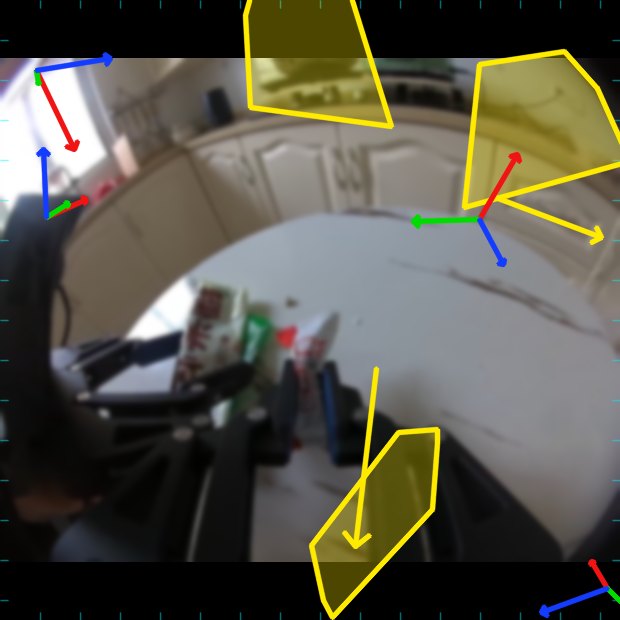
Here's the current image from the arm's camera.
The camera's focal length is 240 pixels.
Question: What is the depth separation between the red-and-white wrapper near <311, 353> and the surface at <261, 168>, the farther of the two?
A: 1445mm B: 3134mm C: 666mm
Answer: C

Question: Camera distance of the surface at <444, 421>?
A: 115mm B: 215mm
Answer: A

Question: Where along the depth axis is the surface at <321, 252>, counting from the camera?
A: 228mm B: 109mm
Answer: A

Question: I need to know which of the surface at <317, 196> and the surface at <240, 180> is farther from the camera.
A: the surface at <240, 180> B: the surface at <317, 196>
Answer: A

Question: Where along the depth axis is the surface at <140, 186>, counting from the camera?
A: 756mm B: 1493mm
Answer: A

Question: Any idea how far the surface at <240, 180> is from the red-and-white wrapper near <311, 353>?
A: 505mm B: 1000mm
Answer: B

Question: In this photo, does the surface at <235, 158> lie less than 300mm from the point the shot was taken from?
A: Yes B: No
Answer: B

